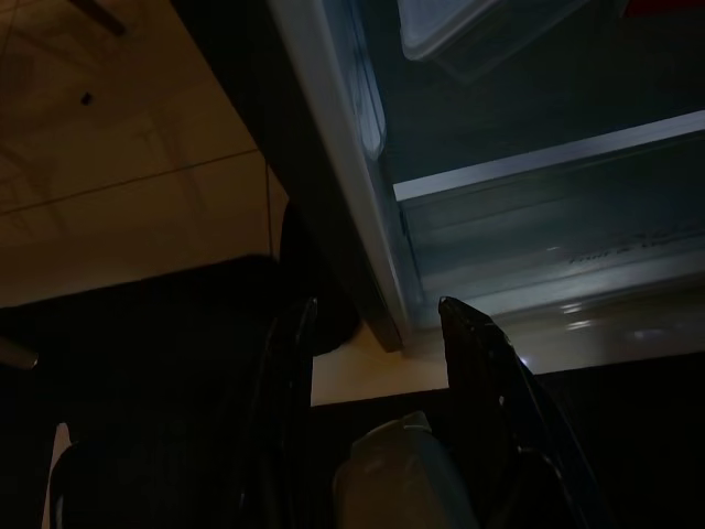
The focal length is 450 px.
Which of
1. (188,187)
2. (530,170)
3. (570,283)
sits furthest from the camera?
(188,187)

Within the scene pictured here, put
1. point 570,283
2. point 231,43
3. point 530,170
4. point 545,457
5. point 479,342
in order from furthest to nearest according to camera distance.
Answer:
point 570,283, point 530,170, point 231,43, point 479,342, point 545,457

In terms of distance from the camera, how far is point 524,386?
7.5cm

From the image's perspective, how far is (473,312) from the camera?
9.8 cm

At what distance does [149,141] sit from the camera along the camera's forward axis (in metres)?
0.796

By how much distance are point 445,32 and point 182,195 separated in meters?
0.622

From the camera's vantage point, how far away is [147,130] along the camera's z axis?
80.6cm

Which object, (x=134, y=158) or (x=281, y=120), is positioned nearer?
(x=281, y=120)

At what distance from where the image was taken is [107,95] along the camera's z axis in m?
0.855

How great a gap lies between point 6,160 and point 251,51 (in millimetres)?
960

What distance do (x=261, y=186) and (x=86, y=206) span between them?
1.066 ft

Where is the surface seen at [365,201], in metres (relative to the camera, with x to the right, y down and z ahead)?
(0.004, -0.030, 0.216)

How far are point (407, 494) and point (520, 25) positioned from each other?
0.243m

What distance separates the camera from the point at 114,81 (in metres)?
0.868

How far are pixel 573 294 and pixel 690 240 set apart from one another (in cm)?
12.2

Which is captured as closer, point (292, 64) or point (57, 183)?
point (292, 64)

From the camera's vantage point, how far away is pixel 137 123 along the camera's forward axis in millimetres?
815

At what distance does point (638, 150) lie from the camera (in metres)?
0.266

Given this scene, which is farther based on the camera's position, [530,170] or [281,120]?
[530,170]

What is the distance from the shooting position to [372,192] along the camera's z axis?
0.215 meters

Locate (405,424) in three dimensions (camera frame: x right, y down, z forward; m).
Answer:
(0.027, 0.087, 0.242)

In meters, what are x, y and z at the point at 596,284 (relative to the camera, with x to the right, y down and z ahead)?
(0.247, 0.022, 0.458)

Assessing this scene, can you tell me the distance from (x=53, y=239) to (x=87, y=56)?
1.344 ft
